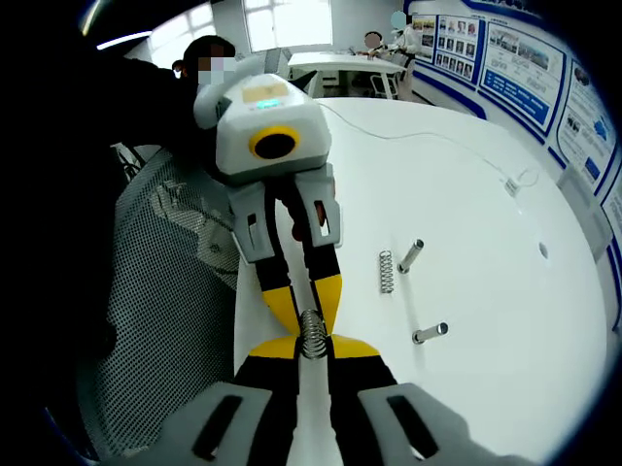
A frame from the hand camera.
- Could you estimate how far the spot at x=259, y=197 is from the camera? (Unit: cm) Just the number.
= 14.3
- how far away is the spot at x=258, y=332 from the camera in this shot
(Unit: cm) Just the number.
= 21.0
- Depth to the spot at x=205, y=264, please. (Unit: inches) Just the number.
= 9.8
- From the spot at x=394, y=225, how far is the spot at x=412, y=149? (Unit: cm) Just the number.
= 24.0
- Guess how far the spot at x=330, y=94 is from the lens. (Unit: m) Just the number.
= 2.572
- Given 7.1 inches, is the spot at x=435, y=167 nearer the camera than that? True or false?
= False
